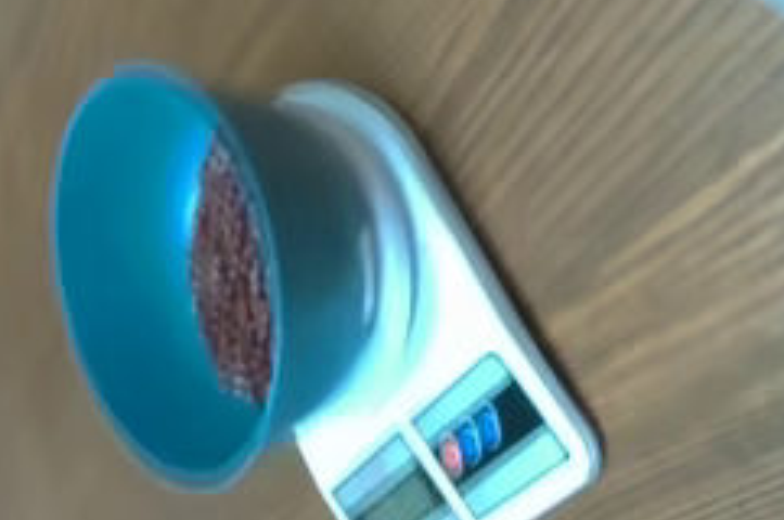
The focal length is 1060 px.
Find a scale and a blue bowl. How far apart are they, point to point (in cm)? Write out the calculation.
Scale: at (447, 443), depth ≈ 44.3 cm
Blue bowl: at (151, 121), depth ≈ 45.5 cm
Difference across the image ≈ 18.8 cm
Depth difference = 45.5 − 44.3 = 1.2 cm
Distance = √(difference across the image² + depth difference²) = √(18.8² + 1.2²) = 18.8 cm
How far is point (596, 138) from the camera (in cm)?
39.7
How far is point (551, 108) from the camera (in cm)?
40.9
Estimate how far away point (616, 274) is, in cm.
39.8
